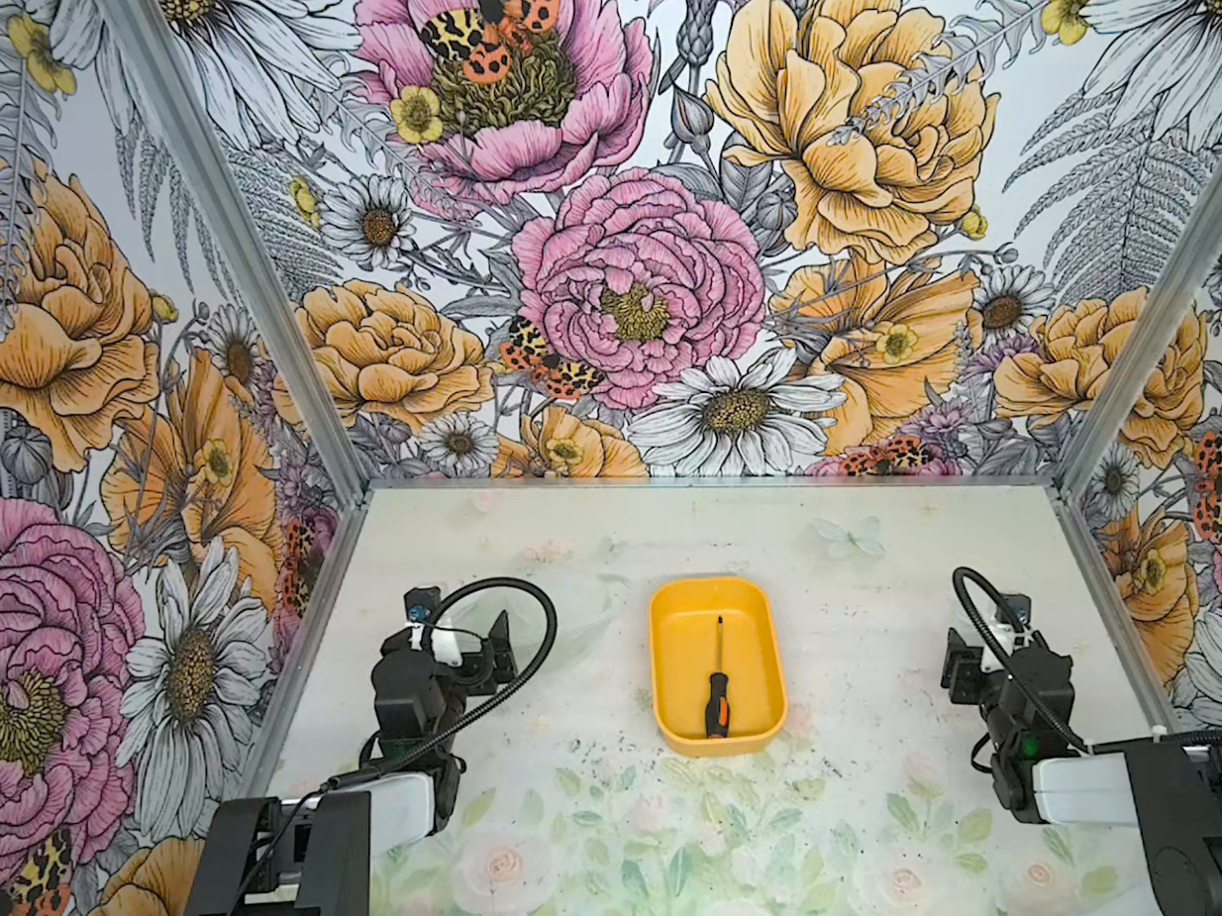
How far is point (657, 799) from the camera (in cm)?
90.1
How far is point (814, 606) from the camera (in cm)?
109.3
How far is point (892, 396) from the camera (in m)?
1.154
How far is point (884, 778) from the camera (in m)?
0.929
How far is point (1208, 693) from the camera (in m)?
0.967
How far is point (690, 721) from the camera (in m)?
0.951
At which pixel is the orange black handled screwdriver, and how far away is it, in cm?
(719, 709), 93.9 cm
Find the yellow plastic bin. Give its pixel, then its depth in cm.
(682, 621), 105.3 cm
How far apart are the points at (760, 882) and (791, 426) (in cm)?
67.7
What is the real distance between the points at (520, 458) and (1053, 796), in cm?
91.5
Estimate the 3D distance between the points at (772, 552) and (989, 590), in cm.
43.1
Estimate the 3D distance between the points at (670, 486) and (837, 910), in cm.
71.0
